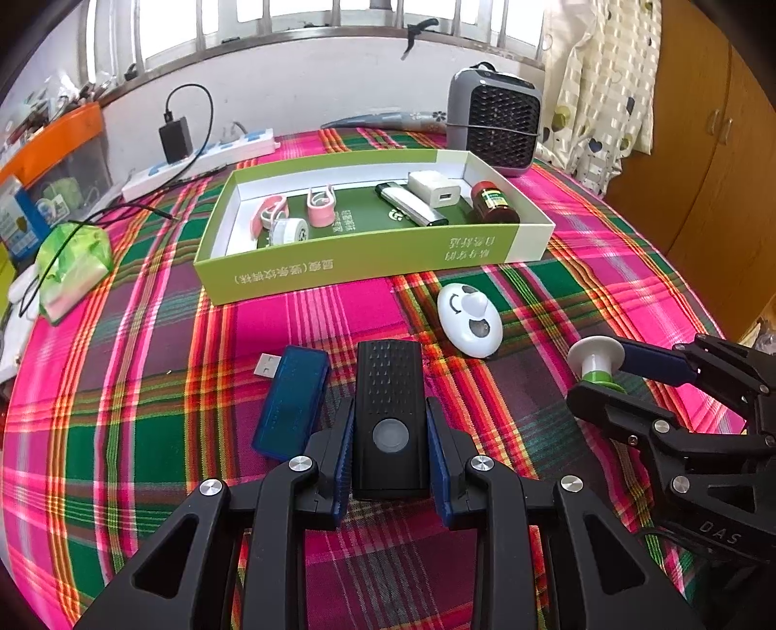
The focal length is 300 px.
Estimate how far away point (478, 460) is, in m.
0.078
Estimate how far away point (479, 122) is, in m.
0.250
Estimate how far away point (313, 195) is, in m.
0.225
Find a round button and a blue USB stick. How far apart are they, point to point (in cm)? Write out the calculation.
Round button: at (389, 434), depth ≈ 10.2 cm
Blue USB stick: at (295, 399), depth ≈ 11.7 cm
Gap in the image plane ≈ 4.0 cm
Depth gap = 11.7 - 10.2 = 1.5 cm
Straight-line distance = √(gap in the image plane² + depth gap²) = √(4.0² + 1.5²) = 4.3 cm
